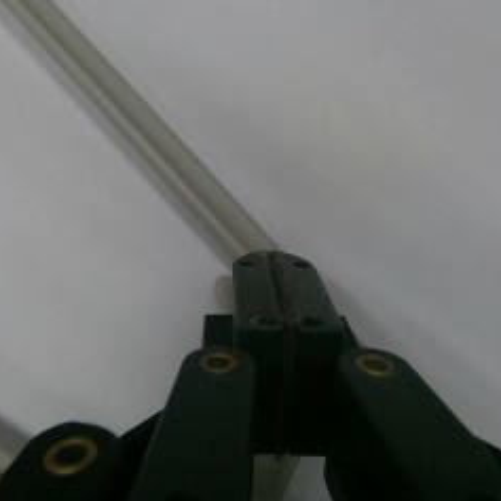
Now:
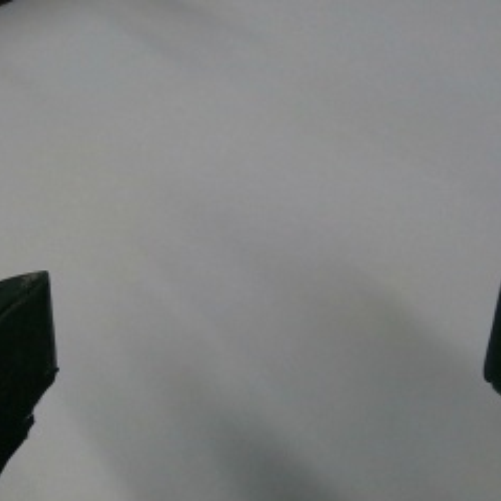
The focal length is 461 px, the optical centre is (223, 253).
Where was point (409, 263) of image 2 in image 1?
[413, 93]
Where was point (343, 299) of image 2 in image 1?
[329, 150]
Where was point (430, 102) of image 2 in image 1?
out of view
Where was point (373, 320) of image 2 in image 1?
[371, 177]
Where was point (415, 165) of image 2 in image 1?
out of view
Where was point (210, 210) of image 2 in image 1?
[124, 27]
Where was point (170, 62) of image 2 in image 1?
out of view
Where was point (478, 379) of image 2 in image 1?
out of view
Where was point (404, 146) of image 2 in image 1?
out of view
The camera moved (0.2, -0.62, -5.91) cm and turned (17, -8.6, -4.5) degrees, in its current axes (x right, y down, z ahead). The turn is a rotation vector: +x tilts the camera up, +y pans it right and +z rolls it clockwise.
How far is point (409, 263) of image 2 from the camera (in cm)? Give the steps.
Same point in image 1: (413, 93)
Lens distortion: small
With the camera's turn undone = (413, 93) rotated by (-17, 8.6, 4.5) degrees = (494, 248)
Shift in x = 494 - 409 = 85 px
Pixels from centre = 494 - 223 = 271 px
Depth = (focal length * move right - pixels from centre * move ahead) / shift = (461 * 0.2 - 271 * (-5.91)) / 85 = (92.2 - (-1601.61)) / 85 = 1693.81 / 85 = 19.9 cm
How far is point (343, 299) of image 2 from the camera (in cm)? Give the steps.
Same point in image 1: (329, 150)
Lens distortion: small
With the camera's turn undone = (329, 150) rotated by (-17, 8.6, 4.5) degrees = (405, 299)
Shift in x = 405 - 343 = 62 px
Pixels from centre = 405 - 223 = 182 px
Depth = (focal length * move right - pixels from centre * move ahead) / shift = (461 * 0.2 - 182 * (-5.91)) / 62 = (92.2 - (-1075.62)) / 62 = 1167.82 / 62 = 18.8 cm
